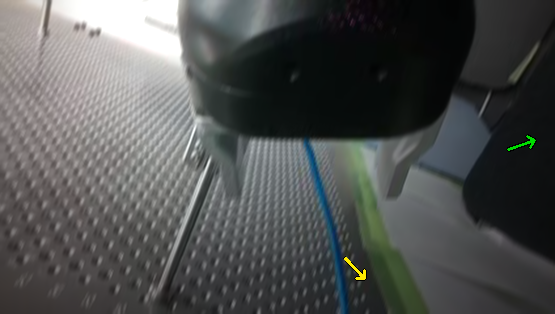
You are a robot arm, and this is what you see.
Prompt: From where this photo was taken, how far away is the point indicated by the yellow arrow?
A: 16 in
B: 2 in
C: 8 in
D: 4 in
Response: A

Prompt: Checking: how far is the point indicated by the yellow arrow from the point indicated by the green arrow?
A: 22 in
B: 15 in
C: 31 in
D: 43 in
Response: A

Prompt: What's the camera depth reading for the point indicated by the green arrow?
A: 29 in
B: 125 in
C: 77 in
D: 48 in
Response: A

